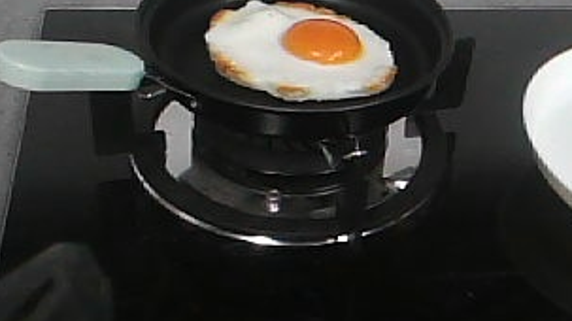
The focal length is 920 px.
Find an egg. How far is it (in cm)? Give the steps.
Location: (299, 51)
Opposite edges: (208, 47), (390, 55)
Size in pixels = √((390 − 208)² + (55 − 47)²) = 182 px
True size ≈ 9.6 cm
Distance = focal length × true size / size in pixels = 920 × 9.6 / 182 = 48.5 cm
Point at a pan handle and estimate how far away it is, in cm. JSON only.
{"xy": [21, 65], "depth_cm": 36.6}
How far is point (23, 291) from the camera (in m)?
0.094
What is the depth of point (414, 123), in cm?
55.1
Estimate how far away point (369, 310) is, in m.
0.433
